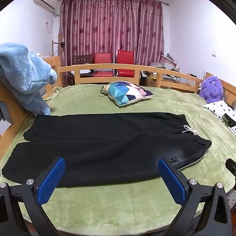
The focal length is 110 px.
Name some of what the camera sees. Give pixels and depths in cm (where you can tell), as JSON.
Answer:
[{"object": "geometric blue cushion", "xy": [126, 92], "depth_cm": 80.1}, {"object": "fluffy purple toy", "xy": [211, 89]}, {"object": "white drawstring", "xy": [191, 130], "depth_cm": 52.4}, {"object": "fuzzy green blanket", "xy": [113, 203], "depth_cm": 24.8}, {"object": "wooden-railed bed", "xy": [131, 68], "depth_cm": 111.5}, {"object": "pale blue towel", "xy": [19, 72]}]

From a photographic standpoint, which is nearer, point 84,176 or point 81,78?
point 84,176

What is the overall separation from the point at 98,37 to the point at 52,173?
8.516 feet

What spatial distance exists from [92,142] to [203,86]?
1570 mm

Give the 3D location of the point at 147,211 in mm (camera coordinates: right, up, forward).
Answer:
(91, -261, 226)

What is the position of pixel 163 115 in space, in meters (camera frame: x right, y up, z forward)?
(0.280, 0.016, 0.645)

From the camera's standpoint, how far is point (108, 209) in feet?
0.760

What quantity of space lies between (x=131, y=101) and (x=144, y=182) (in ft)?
1.910

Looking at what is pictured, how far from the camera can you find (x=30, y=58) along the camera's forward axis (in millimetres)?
402

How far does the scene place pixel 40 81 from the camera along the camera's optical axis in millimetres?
476

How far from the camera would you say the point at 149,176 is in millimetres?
325

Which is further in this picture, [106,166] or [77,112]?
[77,112]

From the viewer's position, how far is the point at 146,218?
8.21 inches

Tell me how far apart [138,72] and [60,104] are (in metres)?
0.860

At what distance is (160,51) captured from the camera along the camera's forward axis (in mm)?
2219

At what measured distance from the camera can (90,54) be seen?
2.064 meters

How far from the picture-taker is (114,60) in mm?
2211

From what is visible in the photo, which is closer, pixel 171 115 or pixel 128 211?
pixel 128 211
